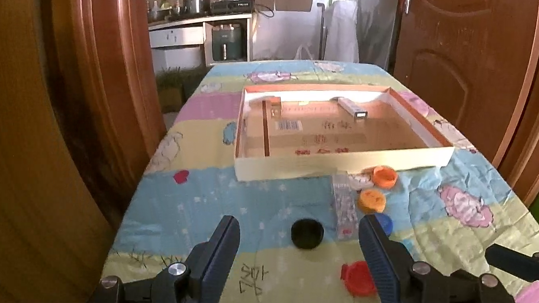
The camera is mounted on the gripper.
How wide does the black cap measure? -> About 1.2 inches.
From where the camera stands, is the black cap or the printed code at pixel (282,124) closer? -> The black cap.
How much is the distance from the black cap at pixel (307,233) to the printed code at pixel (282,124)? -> About 8.0 inches.
